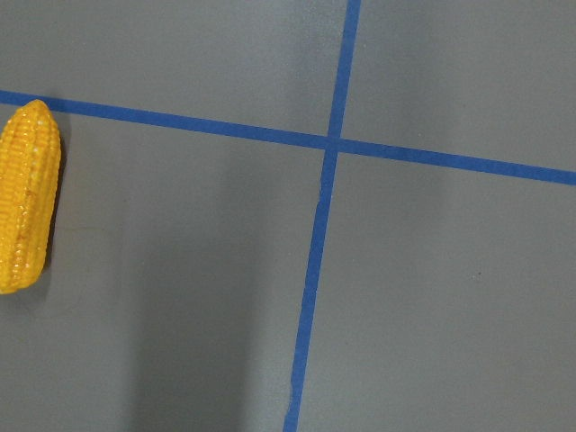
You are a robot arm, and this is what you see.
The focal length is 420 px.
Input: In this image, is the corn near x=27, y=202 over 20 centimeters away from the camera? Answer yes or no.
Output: Yes.
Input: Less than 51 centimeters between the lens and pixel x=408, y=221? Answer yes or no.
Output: Yes.
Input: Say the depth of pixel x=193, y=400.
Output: Roughly 31.7 centimeters.
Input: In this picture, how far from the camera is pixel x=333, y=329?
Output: 31.7 centimeters or so.
